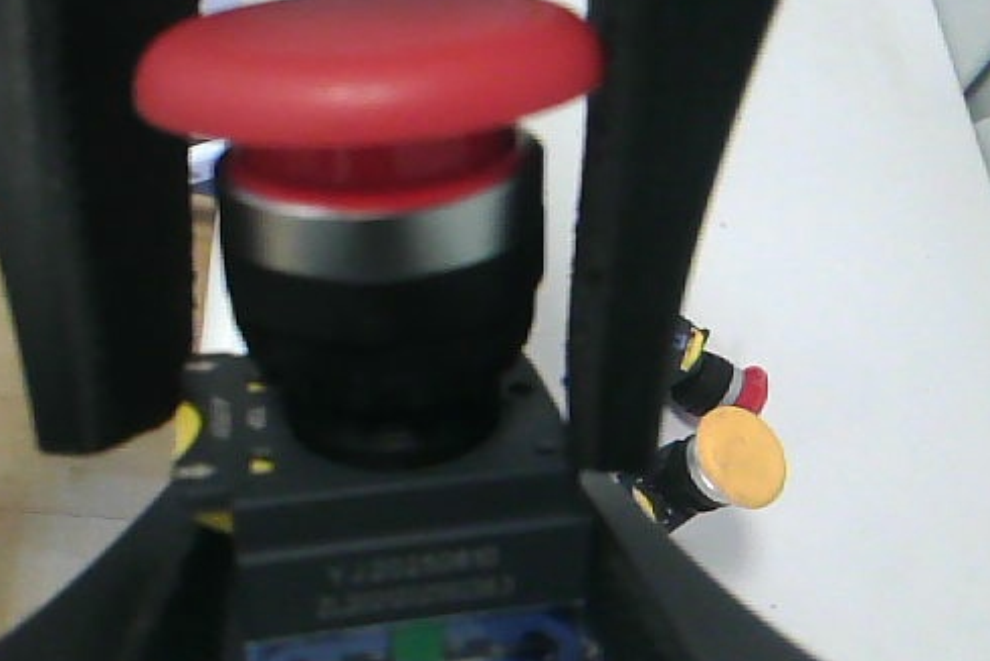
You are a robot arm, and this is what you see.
What gripper opening do I need for the yellow button at (740, 449)?
[A] 4 cm
[B] 10 cm
[C] 6 cm
Answer: [A]
Camera distance of the yellow button at (740, 449)?
[A] 40 cm
[B] 25 cm
Answer: [A]
